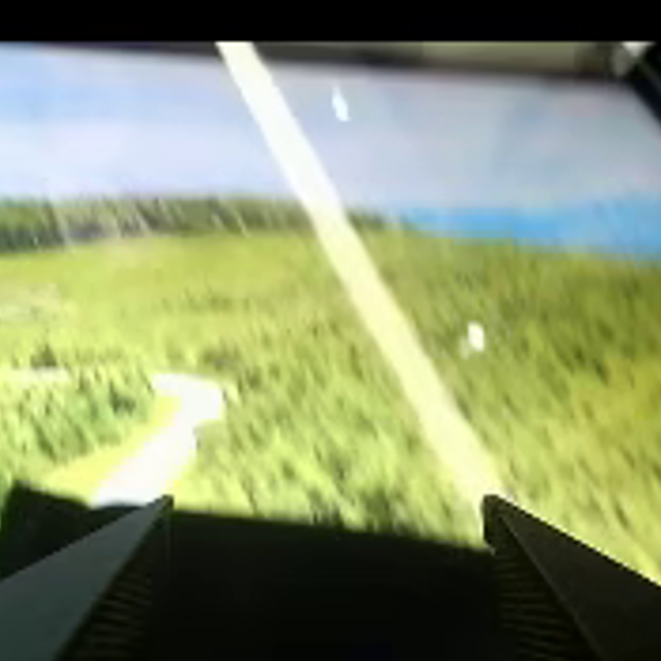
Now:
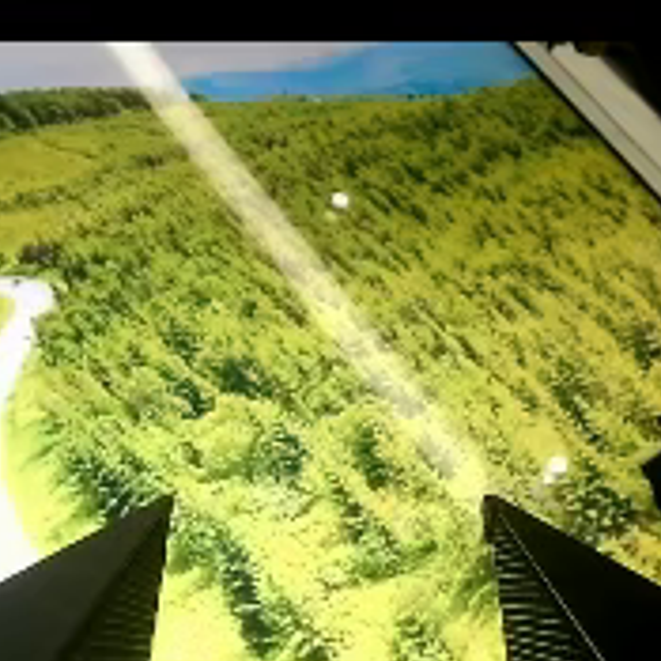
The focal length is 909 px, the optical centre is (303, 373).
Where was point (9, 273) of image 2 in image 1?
[184, 373]
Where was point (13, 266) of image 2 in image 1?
[190, 366]
